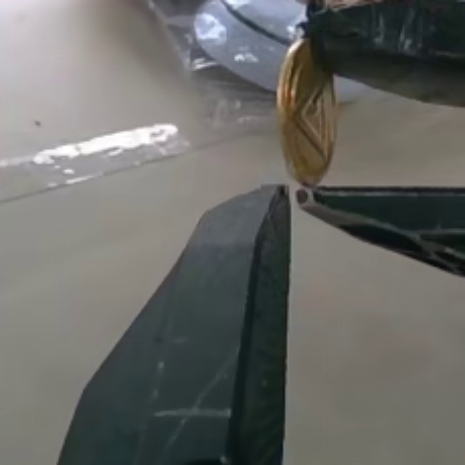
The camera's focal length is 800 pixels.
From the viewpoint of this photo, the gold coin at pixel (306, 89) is 13.6 centimeters away.
